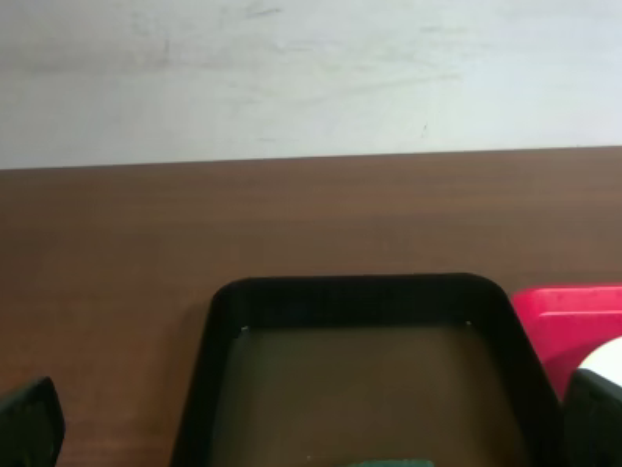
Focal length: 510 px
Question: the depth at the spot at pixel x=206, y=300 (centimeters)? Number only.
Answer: 40

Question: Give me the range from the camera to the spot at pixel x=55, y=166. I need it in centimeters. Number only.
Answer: 63

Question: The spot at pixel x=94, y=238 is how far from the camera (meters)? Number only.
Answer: 0.48

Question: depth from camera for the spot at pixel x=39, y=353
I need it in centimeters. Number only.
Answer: 36

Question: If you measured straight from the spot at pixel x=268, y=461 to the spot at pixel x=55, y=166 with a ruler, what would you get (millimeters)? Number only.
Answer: 507

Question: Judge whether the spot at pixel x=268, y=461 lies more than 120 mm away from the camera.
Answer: yep

